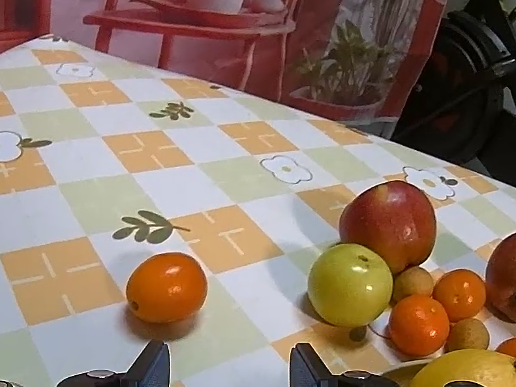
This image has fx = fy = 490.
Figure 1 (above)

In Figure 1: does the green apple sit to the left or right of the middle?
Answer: right
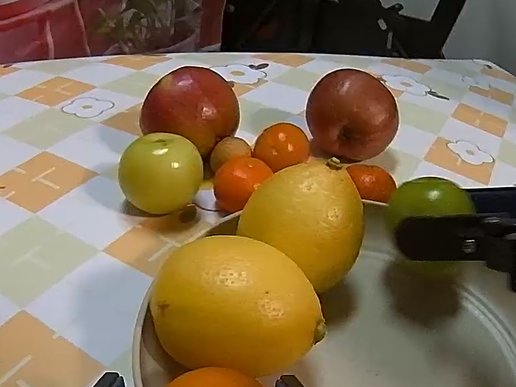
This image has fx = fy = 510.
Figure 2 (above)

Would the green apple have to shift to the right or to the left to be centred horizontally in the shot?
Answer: right
